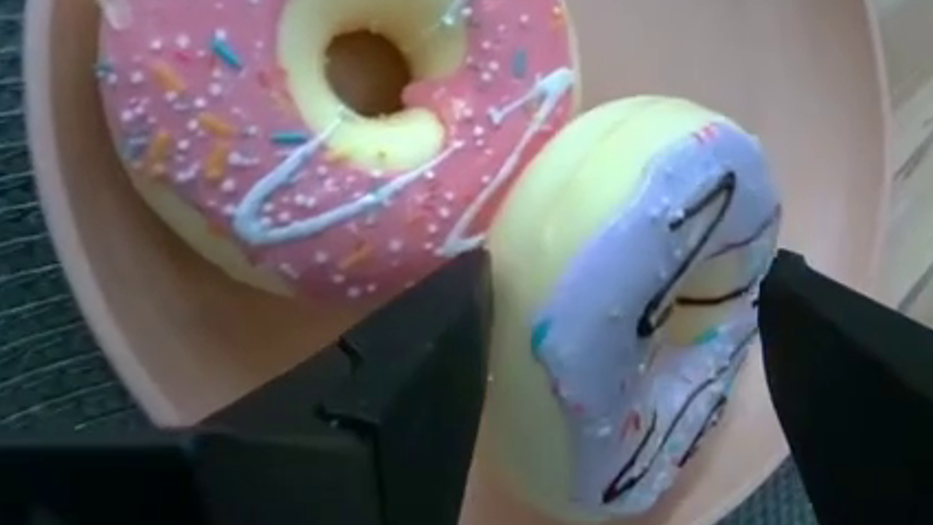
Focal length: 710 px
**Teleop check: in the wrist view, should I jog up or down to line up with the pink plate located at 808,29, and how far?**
About 2.4 centimetres up.

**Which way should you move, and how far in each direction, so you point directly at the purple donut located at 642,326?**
0.1 centimetres to the right and 0.5 centimetres down to line up with the purple donut located at 642,326.

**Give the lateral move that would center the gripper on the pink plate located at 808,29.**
5.6 centimetres to the right to line up with the pink plate located at 808,29.

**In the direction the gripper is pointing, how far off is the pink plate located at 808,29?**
About 10.4 centimetres.

